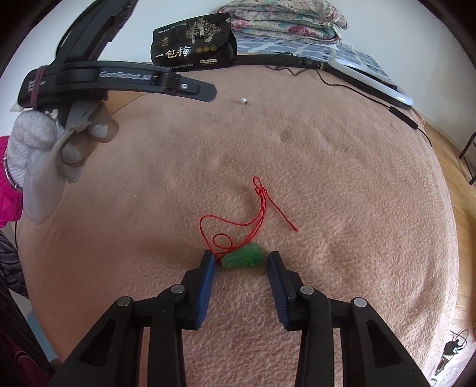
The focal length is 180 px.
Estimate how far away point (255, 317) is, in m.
0.101
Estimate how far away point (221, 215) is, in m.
0.142
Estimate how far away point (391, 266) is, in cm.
10.4
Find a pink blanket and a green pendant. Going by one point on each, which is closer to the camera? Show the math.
Pink blanket: at (342, 179), depth ≈ 14.9 cm
Green pendant: at (244, 257), depth ≈ 11.9 cm
Comparison: 11.9 < 14.9
Closer: green pendant
